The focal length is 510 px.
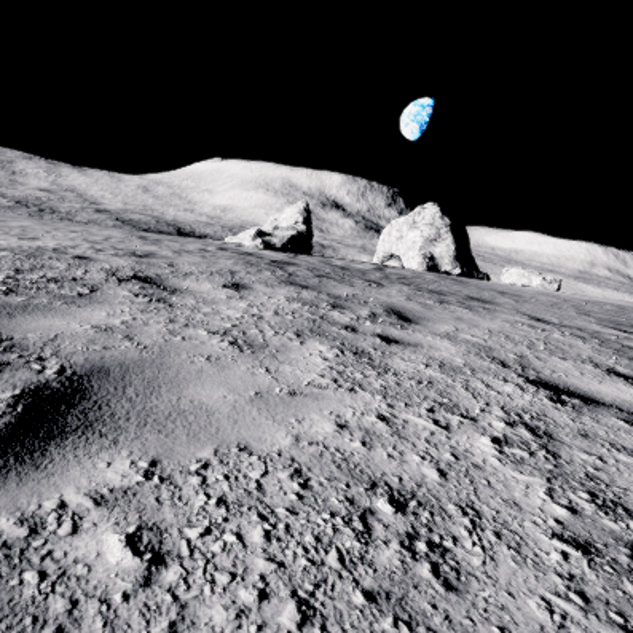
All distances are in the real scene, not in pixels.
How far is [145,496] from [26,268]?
13.6 ft

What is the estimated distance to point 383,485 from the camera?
1.96 meters

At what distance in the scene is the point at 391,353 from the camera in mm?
3928

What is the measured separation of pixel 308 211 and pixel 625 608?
40960mm

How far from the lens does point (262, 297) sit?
552 cm

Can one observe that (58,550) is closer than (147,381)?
Yes

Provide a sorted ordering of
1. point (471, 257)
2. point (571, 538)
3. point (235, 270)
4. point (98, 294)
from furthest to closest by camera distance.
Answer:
point (471, 257) > point (235, 270) > point (98, 294) > point (571, 538)

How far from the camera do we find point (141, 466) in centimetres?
184

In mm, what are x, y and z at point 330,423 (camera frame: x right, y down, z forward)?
(67, 483, 2453)

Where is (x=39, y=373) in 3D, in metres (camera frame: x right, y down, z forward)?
(-1.32, 0.26, 2.47)

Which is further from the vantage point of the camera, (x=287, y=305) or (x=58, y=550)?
(x=287, y=305)

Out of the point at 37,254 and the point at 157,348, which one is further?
the point at 37,254

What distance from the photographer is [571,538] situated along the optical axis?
1.81 meters

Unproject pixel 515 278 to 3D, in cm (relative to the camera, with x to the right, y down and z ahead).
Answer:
(1109, -225, 2836)

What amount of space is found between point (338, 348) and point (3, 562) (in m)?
2.72

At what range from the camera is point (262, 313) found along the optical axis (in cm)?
469

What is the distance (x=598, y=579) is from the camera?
161cm

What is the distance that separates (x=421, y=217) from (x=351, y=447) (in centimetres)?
3663

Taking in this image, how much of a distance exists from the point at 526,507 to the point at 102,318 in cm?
293

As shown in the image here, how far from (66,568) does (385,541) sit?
877 mm

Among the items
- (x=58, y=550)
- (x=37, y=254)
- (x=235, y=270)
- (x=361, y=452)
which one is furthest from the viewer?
(x=235, y=270)

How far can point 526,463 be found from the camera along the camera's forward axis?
234 cm

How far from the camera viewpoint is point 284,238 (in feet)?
66.9
